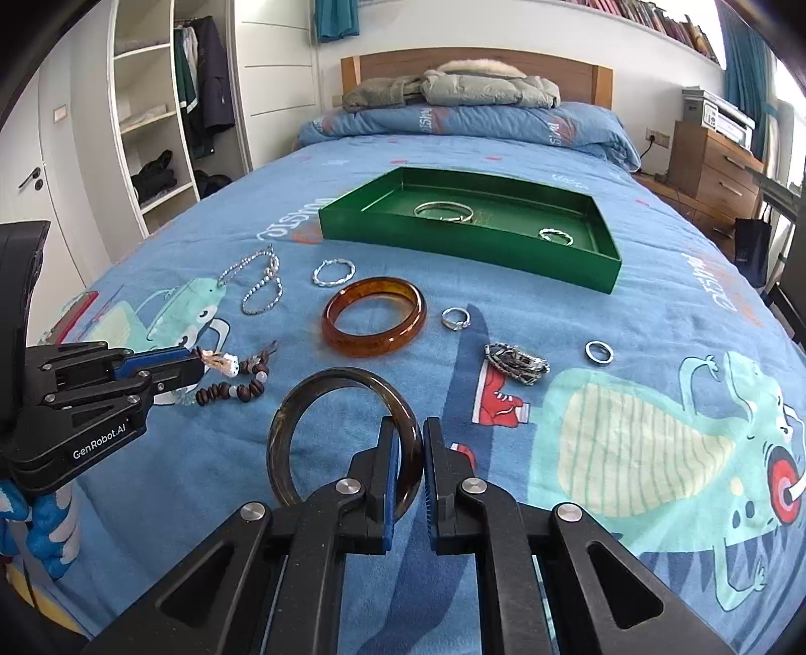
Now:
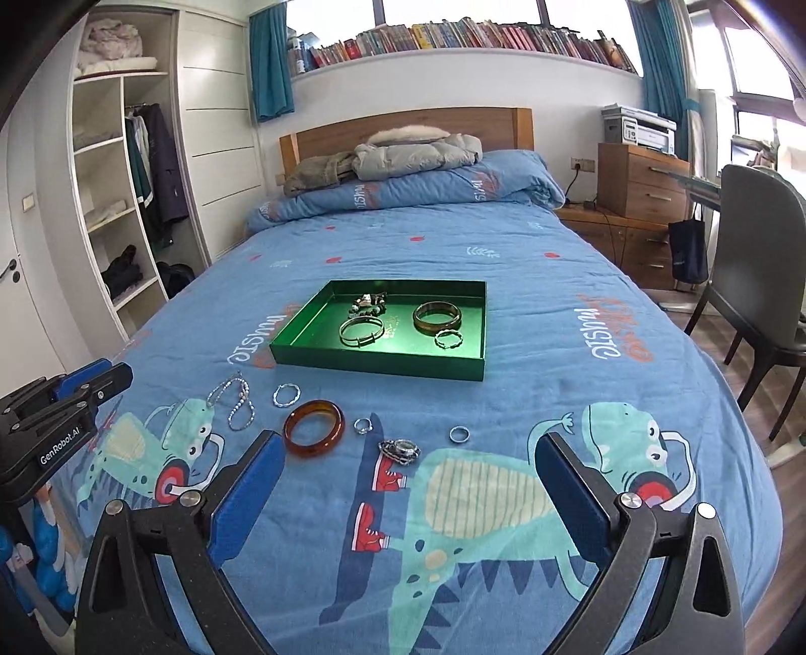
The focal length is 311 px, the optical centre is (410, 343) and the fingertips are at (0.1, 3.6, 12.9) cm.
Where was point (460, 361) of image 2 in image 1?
[590, 256]
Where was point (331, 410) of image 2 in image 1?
[404, 293]
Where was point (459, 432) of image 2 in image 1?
[596, 349]
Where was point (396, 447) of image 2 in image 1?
[516, 354]
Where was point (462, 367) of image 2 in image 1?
[589, 267]
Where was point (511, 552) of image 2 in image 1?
[672, 540]
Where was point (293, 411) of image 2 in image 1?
[344, 289]
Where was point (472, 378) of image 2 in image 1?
[598, 287]
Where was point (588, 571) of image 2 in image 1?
[742, 570]
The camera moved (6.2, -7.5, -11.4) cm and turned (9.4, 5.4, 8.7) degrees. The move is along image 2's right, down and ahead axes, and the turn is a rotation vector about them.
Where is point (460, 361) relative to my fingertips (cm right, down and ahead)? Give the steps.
In image 1: (590, 256)
Lens distortion: too large to triangulate
Depth by eye ≈ 36.1 cm
Right of the camera = (x - centre x) × depth / focal length = (460 - 410) × 36.1 / 311 = 5.8 cm
Down from the camera = (y - centre y) × depth / focal length = (361 - 343) × 36.1 / 311 = 2.1 cm
From the fingertips = (right, down, depth) - fingertips = (5.8, 2.1, 36.1) - (0.1, 3.6, 12.9) = (5.7, -1.5, 23.2) cm
Between the fingers? no
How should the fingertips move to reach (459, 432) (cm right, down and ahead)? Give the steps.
In image 1: (596, 349)
Lens distortion: too large to triangulate
Depth by eye ≈ 31.3 cm
Right of the camera ≈ 5.1 cm
Down from the camera ≈ 9.2 cm
From the fingertips = (right, down, depth) - fingertips = (5.1, 9.2, 31.3) - (0.1, 3.6, 12.9) = (5.0, 5.6, 18.4) cm
Between the fingers? no
